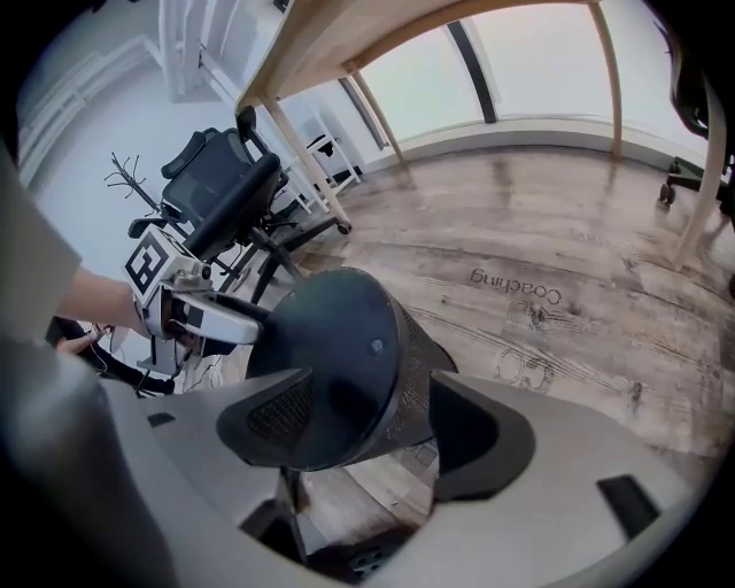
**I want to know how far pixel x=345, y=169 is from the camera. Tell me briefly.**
Its depth is about 141.1 centimeters.

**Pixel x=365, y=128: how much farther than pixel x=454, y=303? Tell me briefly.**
Pixel x=365, y=128 is 80.1 centimeters farther back.

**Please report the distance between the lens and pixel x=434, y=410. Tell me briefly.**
7.2 centimeters or so.

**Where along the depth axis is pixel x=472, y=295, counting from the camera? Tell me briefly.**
Looks like 35.6 centimeters.

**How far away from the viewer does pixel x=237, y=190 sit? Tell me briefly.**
Roughly 40.1 centimeters from the viewpoint.

